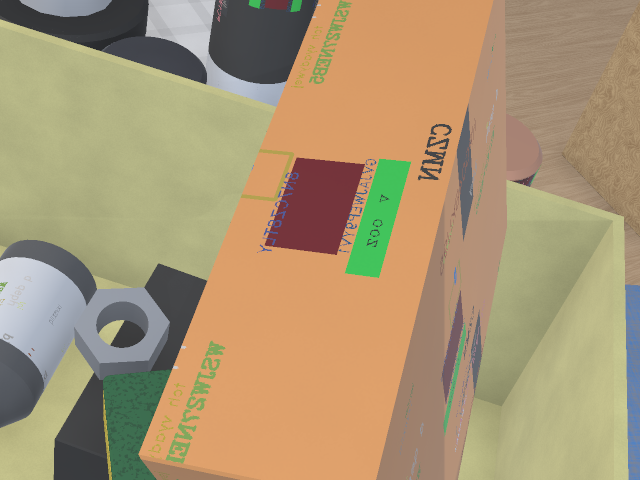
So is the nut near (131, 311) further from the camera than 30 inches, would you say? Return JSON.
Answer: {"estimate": false}
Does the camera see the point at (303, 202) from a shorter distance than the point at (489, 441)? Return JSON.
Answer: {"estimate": true}
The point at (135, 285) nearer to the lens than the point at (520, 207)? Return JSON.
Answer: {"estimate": false}
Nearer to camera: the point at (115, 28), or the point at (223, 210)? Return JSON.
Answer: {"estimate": "point at (223, 210)"}
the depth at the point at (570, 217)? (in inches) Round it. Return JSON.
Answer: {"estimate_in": 19}
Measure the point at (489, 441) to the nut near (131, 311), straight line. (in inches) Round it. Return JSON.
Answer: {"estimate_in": 10}
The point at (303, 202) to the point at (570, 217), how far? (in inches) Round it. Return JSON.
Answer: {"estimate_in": 10}
